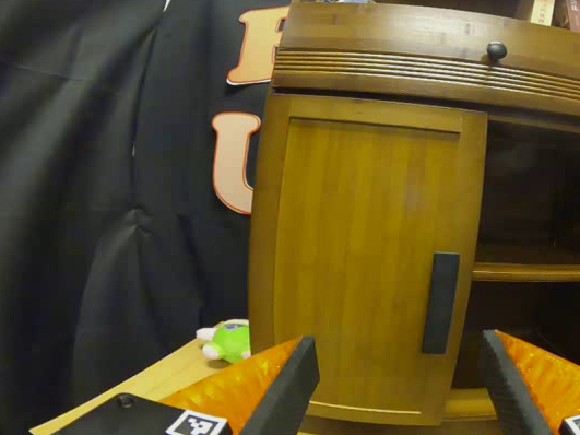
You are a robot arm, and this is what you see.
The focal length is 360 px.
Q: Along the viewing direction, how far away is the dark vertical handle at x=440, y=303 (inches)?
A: Approx. 14.6 in.
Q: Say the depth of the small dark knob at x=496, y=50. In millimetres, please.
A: Approx. 325 mm.
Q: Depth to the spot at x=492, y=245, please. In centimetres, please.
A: Approx. 60.0 cm.
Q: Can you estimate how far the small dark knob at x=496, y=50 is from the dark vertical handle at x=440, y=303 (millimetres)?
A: Approx. 362 mm.
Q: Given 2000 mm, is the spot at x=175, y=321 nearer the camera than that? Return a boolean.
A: True
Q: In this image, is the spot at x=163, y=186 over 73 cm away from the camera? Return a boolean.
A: True
